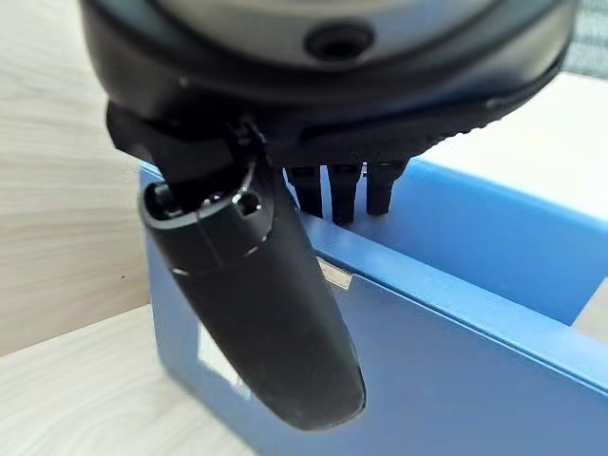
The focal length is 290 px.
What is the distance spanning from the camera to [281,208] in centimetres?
6.9

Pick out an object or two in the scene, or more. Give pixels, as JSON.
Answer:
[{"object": "blue folder", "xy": [455, 313]}]

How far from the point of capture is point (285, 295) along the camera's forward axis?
0.070 meters

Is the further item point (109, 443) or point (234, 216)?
point (109, 443)

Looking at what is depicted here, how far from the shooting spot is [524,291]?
19.5 cm

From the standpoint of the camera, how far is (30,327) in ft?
0.917

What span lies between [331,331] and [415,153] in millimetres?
53

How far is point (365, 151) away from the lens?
0.217 feet

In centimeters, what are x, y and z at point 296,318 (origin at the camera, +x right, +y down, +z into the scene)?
(-0.1, 2.1, 7.4)

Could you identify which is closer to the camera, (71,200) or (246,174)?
(246,174)

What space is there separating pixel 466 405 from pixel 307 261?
0.108m

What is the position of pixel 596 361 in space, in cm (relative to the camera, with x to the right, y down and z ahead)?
(11.7, 4.9, 10.9)

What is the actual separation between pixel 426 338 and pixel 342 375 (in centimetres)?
5.3

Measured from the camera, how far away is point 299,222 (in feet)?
0.247

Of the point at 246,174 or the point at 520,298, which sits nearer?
the point at 246,174

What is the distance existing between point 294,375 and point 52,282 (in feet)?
1.031

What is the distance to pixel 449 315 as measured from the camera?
4.58 inches

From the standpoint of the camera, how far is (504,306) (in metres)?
0.138
